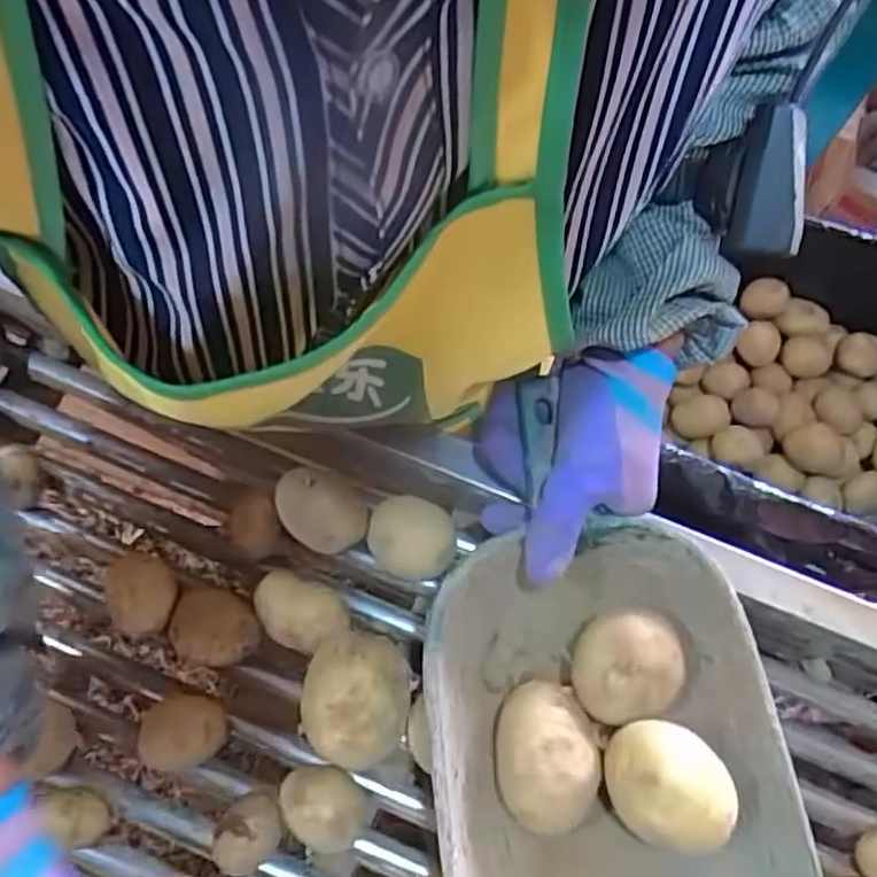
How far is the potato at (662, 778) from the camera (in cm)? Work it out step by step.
Edges: (605, 786), (735, 787)
Actual span: about 6.5 cm
Span in the image = sqrt((735 - 605)^2 + (787 - 786)^2) = 130 px
Focal length: about 760 px
Depth = focal length * actual span / span in the image = 760 * 6.5 / 130 = 38.0 cm
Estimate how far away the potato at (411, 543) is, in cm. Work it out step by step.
Edges: (366, 539), (456, 539)
Actual span: about 5.6 cm
Span in the image = 456 - 366 = 90 px
Depth = focal length * actual span / span in the image = 760 * 5.6 / 90 = 47.3 cm
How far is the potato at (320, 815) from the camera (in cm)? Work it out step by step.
Edges: (280, 810), (373, 810)
Actual span: about 5.2 cm
Span in the image = 373 - 280 = 93 px
Depth = focal length * actual span / span in the image = 760 * 5.2 / 93 = 42.5 cm
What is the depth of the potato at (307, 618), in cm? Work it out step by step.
Edges: (254, 589), (349, 628)
Actual span: about 6.1 cm
Span in the image = sqrt((349 - 254)^2 + (628 - 589)^2) = 103 px
Depth = focal length * actual span / span in the image = 760 * 6.1 / 103 = 45.0 cm
